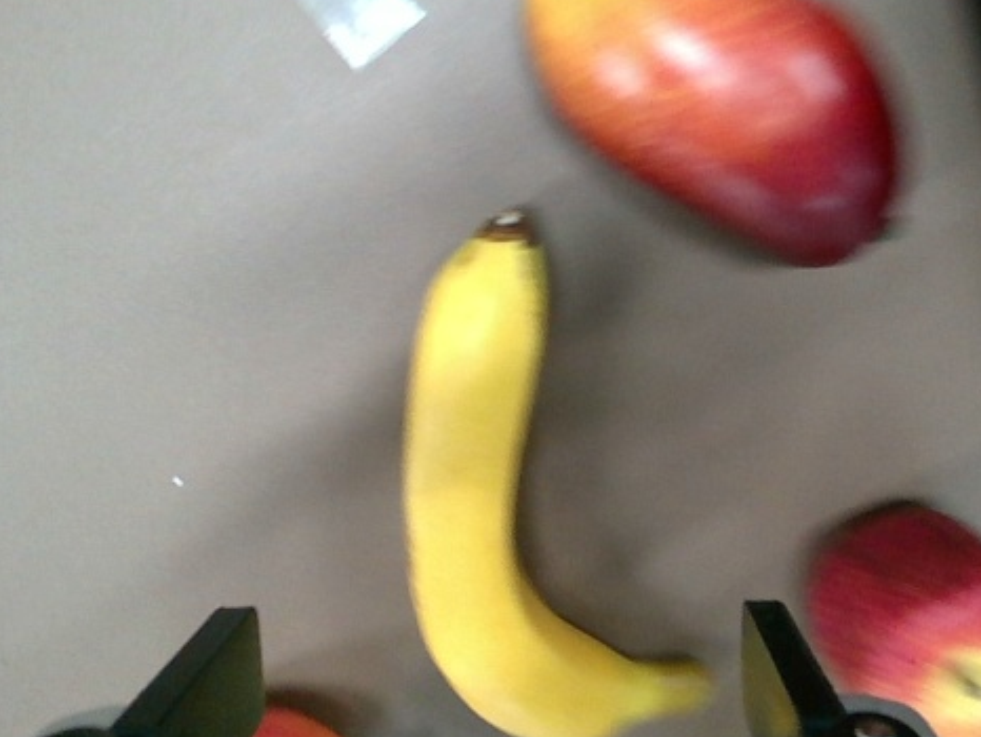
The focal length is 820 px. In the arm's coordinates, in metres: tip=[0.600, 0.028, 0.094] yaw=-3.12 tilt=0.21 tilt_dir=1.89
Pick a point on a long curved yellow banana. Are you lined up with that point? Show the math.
Long curved yellow banana: pixel (478, 495)
Where the gripper would land: (505, 460)
Error right in the image ≈ -0.008 m
Error up in the image ≈ -0.010 m
Image right, in the arm's axes = (cos(yaw), sin(yaw)) = (cos(-3.12), sin(-3.12)) = (-1.000, -0.022)
Image up, in the arm's axes = (-sin(yaw), cos(yaw)) = (0.022, -1.000)
Move = error right × image right + error up × image up = -0.008 × (-1.000, -0.022) + (-0.010) × (0.022, -1.000) = (0.008, 0.010) m
Goal = tip + move = (0.600, 0.028) + (0.008, 0.010) = (0.608, 0.038) m
Distance to move = √(0.008² + 0.010²) = 0.013 m
Lined up (within 0.02 m)? 0.013 < 0.02, so yes
